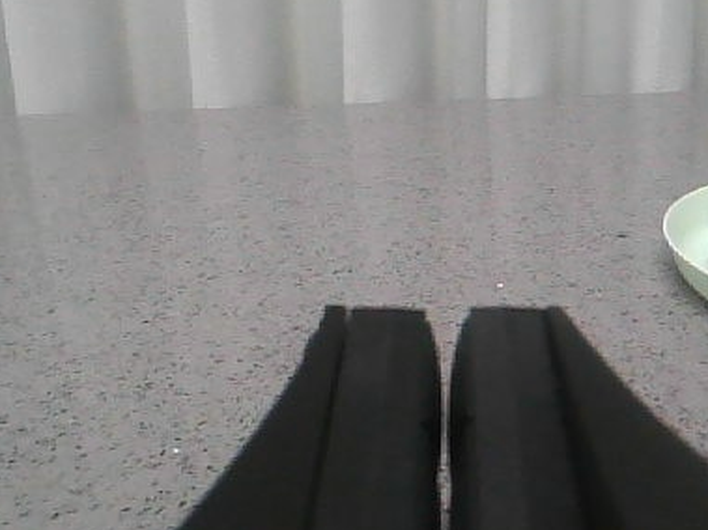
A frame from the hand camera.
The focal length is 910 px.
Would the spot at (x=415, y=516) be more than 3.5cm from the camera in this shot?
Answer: yes
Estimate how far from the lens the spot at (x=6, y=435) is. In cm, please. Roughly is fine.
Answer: roughly 34cm
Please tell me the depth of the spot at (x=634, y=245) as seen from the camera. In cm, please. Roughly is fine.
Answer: roughly 45cm
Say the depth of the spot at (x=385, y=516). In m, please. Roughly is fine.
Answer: roughly 0.08m
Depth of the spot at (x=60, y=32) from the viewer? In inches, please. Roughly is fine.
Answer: roughly 32in
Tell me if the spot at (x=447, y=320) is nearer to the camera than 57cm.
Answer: yes
